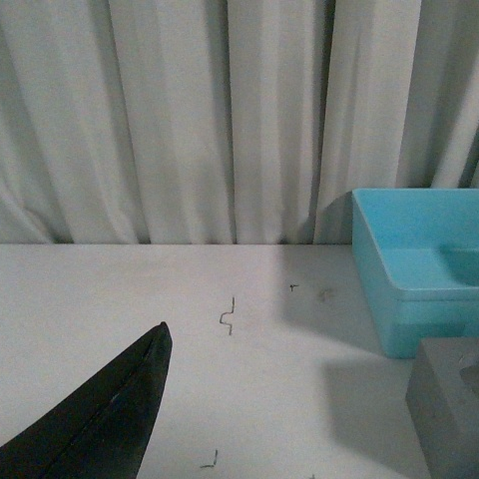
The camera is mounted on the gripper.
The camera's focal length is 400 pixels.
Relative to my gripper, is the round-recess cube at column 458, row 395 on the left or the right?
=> Right.
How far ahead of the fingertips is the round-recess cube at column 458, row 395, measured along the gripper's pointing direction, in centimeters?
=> About 12.4 cm.
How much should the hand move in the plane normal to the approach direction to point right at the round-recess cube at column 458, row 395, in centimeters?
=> 12.0 cm right, 17.7 cm down.
